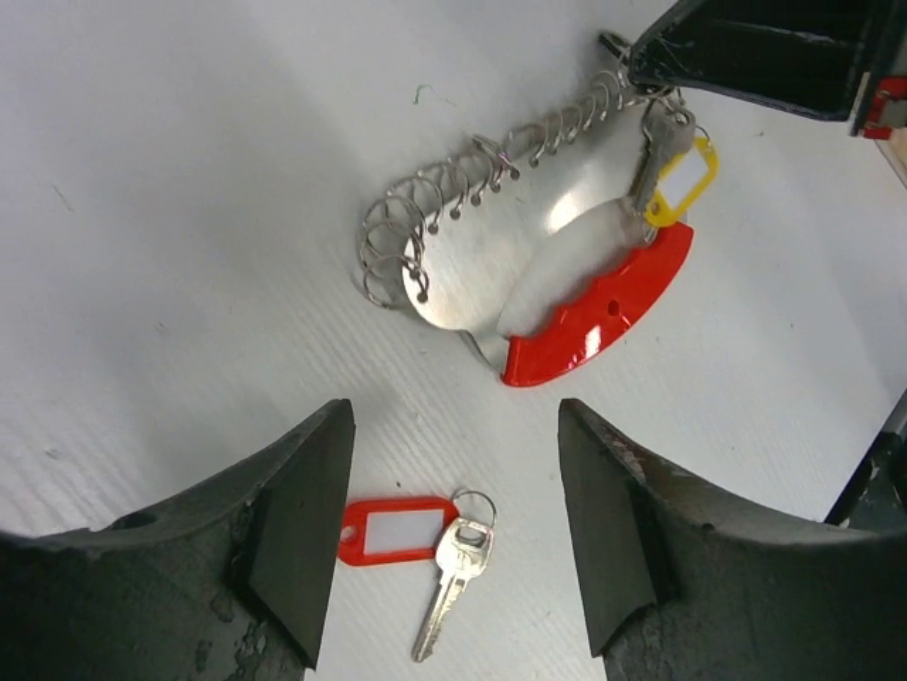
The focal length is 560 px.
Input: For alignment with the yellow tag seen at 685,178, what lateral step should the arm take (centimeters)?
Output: Around 10.2 centimeters right.
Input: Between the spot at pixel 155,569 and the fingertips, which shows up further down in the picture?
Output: In the picture, the spot at pixel 155,569 appears further down.
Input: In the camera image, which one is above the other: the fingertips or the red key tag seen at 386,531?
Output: In the camera image, the fingertips are above the red key tag seen at 386,531.
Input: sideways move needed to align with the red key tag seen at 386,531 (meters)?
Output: Probably 0.024 meters left.
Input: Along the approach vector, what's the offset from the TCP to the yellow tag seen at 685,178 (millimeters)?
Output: Approximately 128 millimeters.
